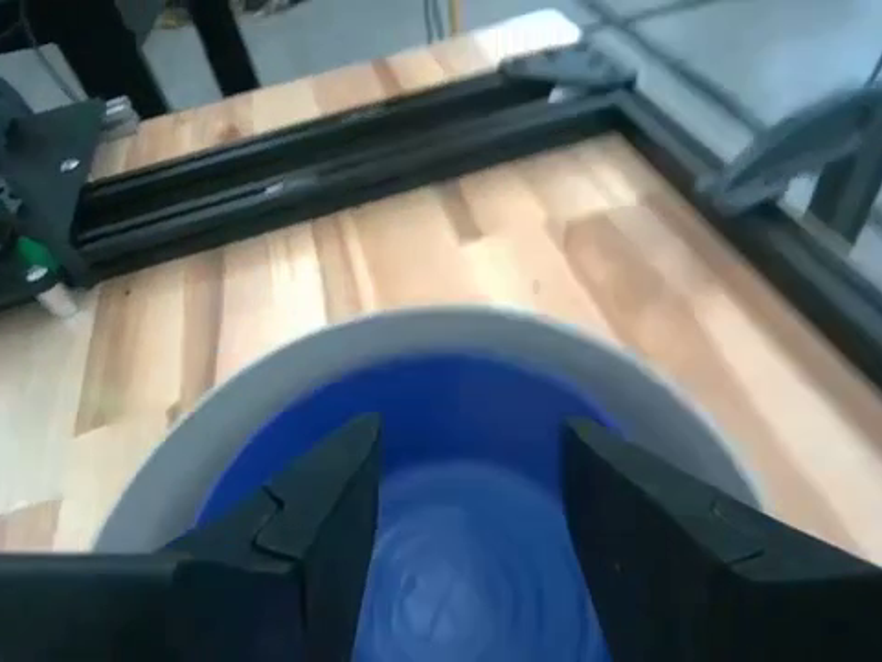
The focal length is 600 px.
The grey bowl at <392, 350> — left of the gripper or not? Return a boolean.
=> true
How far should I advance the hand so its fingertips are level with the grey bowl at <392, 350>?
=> ~7.5 centimetres
